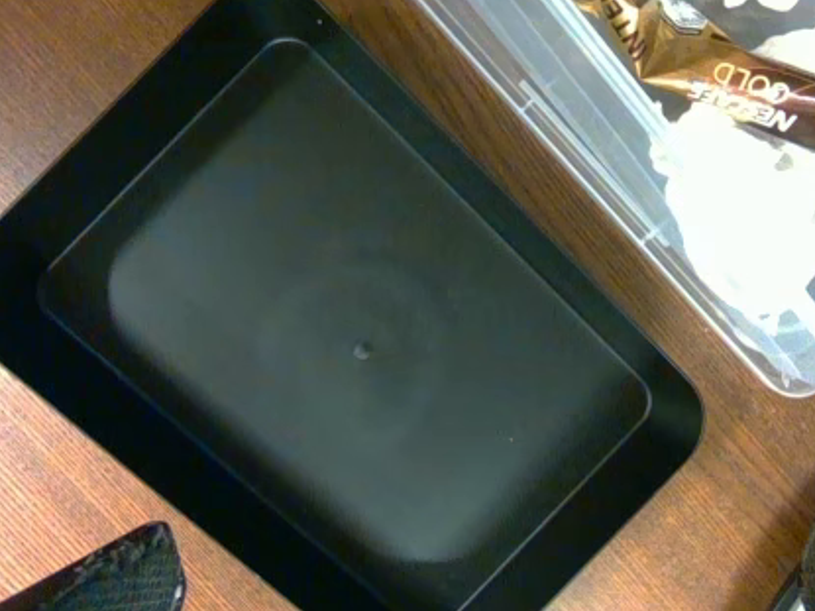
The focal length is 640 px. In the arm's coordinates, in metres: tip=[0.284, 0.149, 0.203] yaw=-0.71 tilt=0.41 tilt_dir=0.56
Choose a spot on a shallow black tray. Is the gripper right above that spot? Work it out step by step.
Shallow black tray: pixel (266, 287)
Spot straight below the gripper: (438, 370)
Error right in the picture ≈ -0.079 m
Error up in the picture ≈ 0.039 m
Picture right, in the arm's axes = (cos(yaw), sin(yaw)) = (cos(-0.71), sin(-0.71)) = (0.758, -0.652)
Picture up, in the arm's axes = (-sin(yaw), cos(yaw)) = (0.652, 0.758)
Move = error right × picture right + error up × picture up = -0.079 × (0.758, -0.652) + 0.039 × (0.652, 0.758) = (-0.034, 0.081) m
New position = tip + move = (0.284, 0.149) + (-0.034, 0.081) = (0.250, 0.230) m
Length of the move = √((-0.034)² + 0.081²) = 0.088 m
Lined up (within 0.02 m)? 0.088 ≥ 0.02, so no
